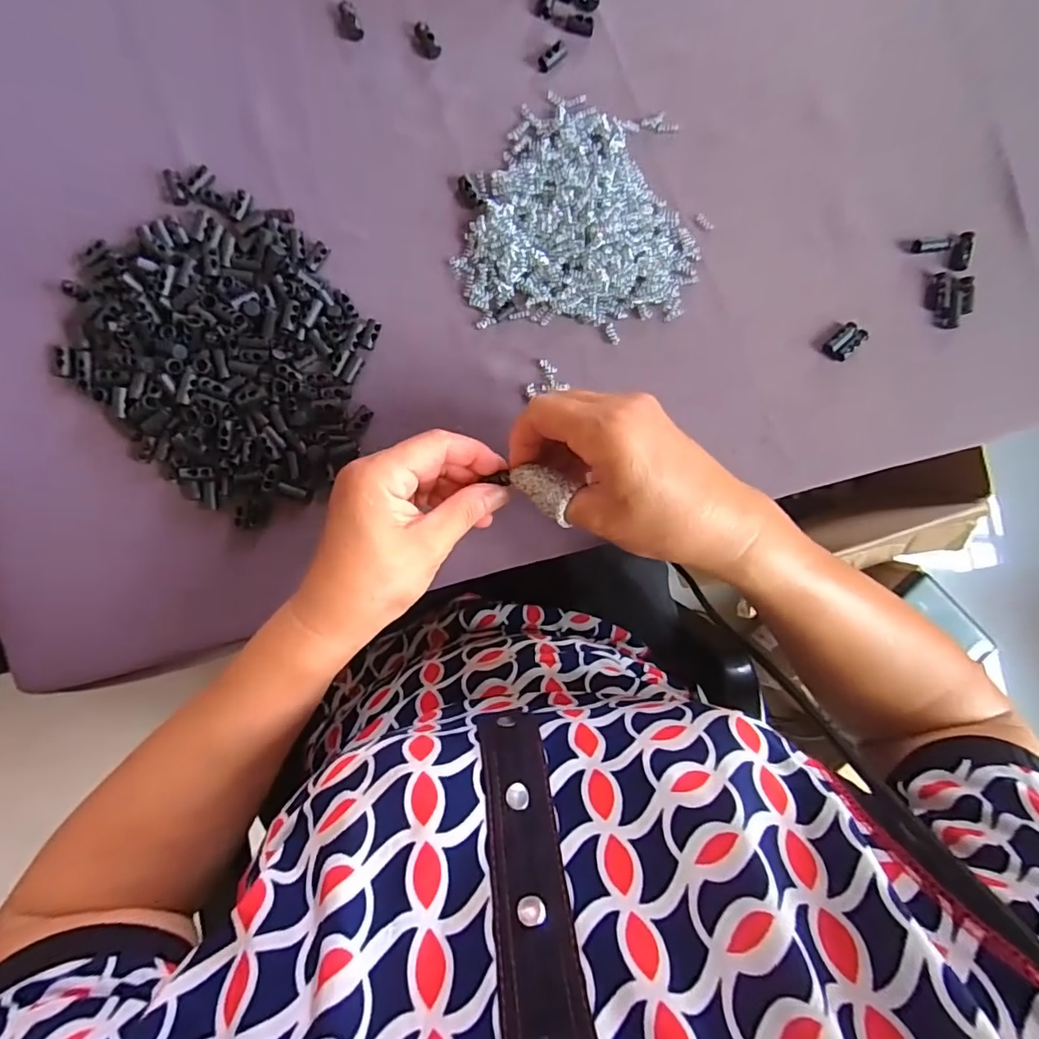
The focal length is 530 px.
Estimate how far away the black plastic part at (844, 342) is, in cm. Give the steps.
Edge pixels: (858, 325), (828, 359)
True span: about 3.1 cm
Span in pixels = sqrt((858 - 828)^2 + (359 - 325)^2) = 45 px
Distance from the camera = focal length * true span / span in pixels = 530 * 3.1 / 45 = 36.5 cm
